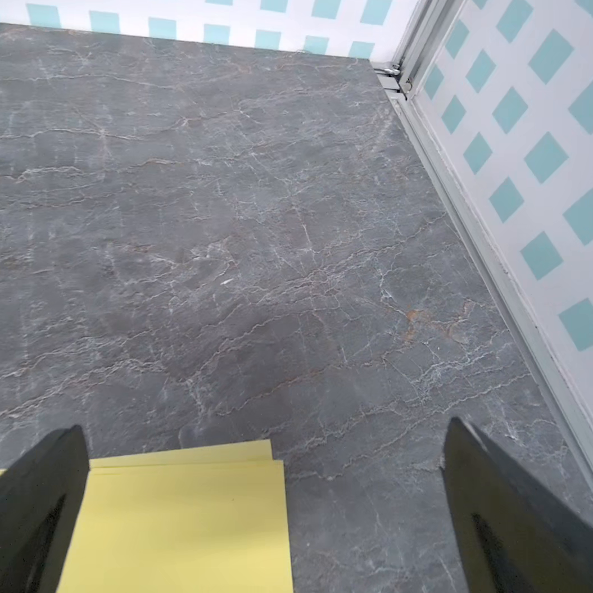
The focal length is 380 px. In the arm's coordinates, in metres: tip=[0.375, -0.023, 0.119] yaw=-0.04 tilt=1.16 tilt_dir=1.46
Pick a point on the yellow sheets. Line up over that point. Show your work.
Yellow sheets: at (181, 520)
Where the gripper would land: (220, 515)
Offset right in the image ~ -0.019 m
Offset up in the image ~ -0.002 m
Image right, in the arm's axes = (cos(yaw), sin(yaw)) = (cos(-0.04), sin(-0.04)) = (0.999, -0.040)
Image up, in the arm's axes = (-sin(yaw), cos(yaw)) = (0.040, 0.999)
Move = offset right * image right + offset up * image up = -0.019 * (0.999, -0.040) + (-0.002) * (0.040, 0.999) = (-0.019, -0.001) m
Target = tip + move = (0.375, -0.023) + (-0.019, -0.001) = (0.356, -0.024) m
Length of the move = sqrt((-0.019)**2 + (-0.001)**2) = 0.019 m
Lined up before the move (within 0.02 m)? 0.019 < 0.02, so yes
